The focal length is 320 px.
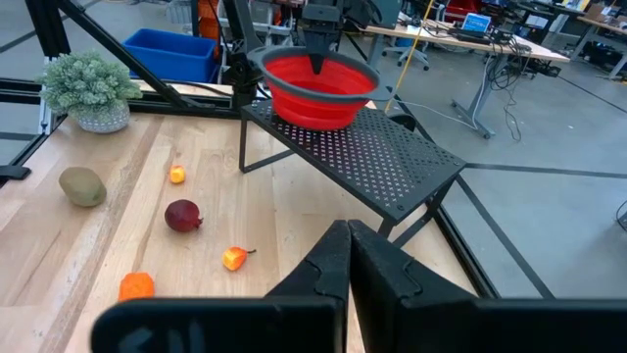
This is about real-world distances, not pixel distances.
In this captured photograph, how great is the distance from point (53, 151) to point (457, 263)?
74.0 centimetres

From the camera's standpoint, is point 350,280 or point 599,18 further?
point 599,18

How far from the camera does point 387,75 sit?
144.89 inches

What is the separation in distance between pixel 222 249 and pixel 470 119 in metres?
3.218

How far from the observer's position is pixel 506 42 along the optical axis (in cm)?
257.1

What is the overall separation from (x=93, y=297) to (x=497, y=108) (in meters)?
4.161

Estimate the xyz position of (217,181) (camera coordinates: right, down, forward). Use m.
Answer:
(-0.177, 0.006, 0.582)

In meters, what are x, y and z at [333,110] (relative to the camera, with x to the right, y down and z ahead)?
(0.028, -0.099, 0.459)

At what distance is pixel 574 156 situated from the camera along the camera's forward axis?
9.791 ft

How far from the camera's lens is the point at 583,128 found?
3564 mm

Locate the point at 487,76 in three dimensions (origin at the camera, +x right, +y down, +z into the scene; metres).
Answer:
(1.560, -0.918, 2.825)

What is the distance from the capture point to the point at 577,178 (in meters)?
2.639

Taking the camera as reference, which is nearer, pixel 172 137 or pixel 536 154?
pixel 172 137

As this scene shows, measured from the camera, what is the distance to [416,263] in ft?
0.237

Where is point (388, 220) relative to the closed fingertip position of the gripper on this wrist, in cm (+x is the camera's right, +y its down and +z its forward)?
(8.1, 3.3, 28.2)

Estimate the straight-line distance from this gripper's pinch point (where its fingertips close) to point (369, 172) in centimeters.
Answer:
34.6

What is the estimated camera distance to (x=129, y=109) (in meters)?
0.707

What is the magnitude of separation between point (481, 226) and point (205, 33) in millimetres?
2593

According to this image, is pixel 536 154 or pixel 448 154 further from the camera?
pixel 536 154

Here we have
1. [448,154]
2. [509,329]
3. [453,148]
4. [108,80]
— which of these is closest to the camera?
[509,329]

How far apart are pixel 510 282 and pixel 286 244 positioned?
1624 mm

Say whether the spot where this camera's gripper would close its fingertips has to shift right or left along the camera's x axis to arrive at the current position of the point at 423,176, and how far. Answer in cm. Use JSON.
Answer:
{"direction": "right", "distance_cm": 15.0}

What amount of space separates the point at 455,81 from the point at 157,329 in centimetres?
464.2

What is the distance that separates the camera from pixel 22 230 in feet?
1.428

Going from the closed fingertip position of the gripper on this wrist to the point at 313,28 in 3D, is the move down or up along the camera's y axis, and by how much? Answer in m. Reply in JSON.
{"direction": "up", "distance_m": 0.258}

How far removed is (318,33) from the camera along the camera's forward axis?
515 millimetres

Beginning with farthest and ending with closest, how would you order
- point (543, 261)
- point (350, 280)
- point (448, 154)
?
point (543, 261)
point (448, 154)
point (350, 280)
